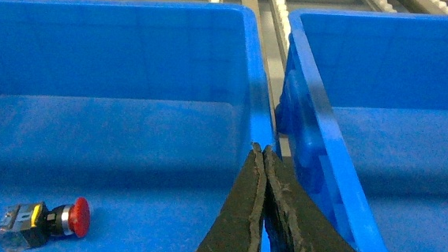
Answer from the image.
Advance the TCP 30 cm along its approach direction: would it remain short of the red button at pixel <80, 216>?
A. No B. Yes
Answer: A.
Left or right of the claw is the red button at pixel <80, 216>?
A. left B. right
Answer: A.
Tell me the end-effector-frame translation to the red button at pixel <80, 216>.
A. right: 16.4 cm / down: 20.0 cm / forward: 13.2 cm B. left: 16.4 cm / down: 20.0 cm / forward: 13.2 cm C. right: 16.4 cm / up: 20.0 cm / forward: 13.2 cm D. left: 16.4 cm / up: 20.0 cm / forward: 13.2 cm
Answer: B.
